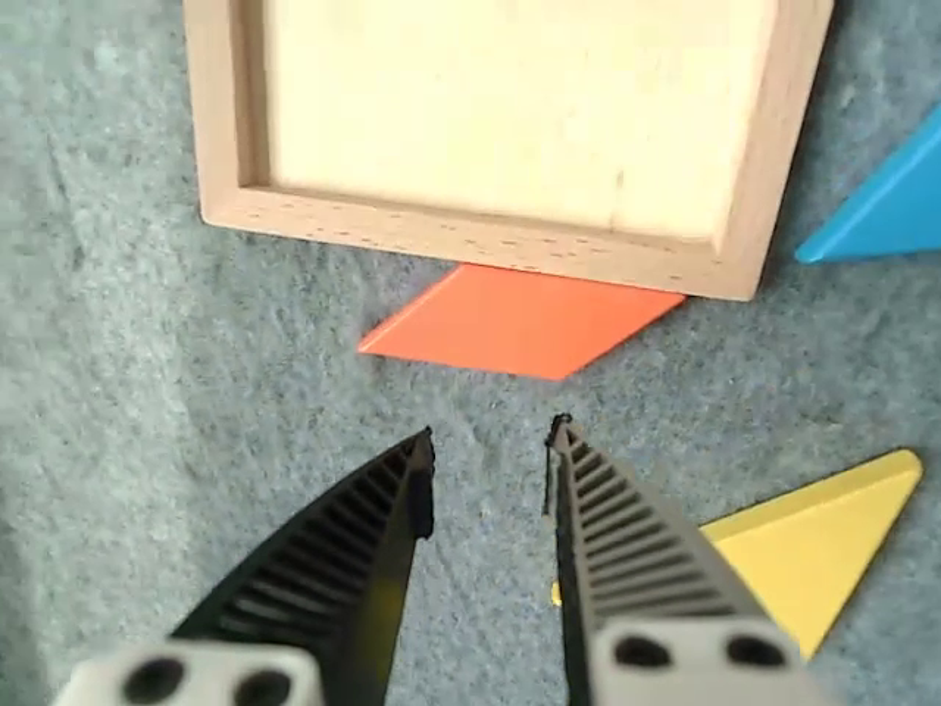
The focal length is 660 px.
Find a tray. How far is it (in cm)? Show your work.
Location: (487, 243)
Edge pixels: (196, 150), (794, 150)
Apparent span = 794 - 196 = 598 px
Real span ≈ 12.0 cm
Depth = focal length × real span / apparent span = 660 × 12.0 / 598 = 13.2 cm
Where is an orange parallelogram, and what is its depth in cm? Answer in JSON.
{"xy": [524, 321], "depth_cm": 14.6}
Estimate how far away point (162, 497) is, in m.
0.195
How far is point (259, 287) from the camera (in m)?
0.162
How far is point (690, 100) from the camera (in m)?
0.129
